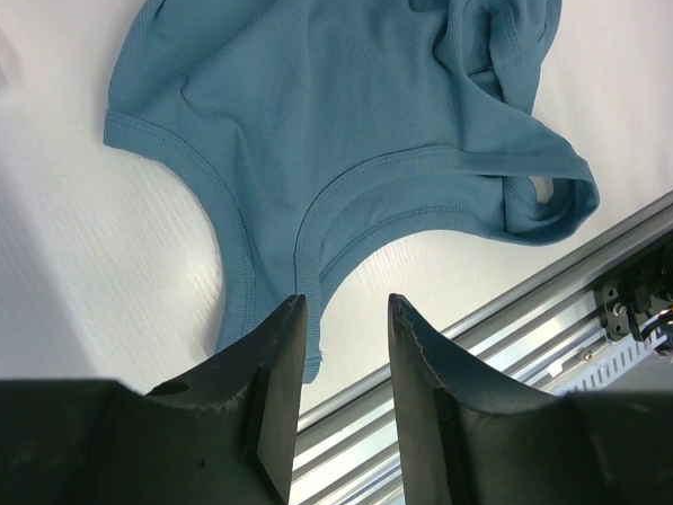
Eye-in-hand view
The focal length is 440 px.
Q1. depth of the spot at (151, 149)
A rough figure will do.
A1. approximately 0.25m

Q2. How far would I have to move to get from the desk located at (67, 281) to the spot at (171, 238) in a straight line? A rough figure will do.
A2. approximately 0.06m

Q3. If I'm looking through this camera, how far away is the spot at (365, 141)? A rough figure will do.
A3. approximately 0.28m

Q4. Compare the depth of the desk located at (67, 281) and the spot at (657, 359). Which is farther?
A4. the spot at (657, 359)

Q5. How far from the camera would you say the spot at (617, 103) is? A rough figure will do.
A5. approximately 0.38m

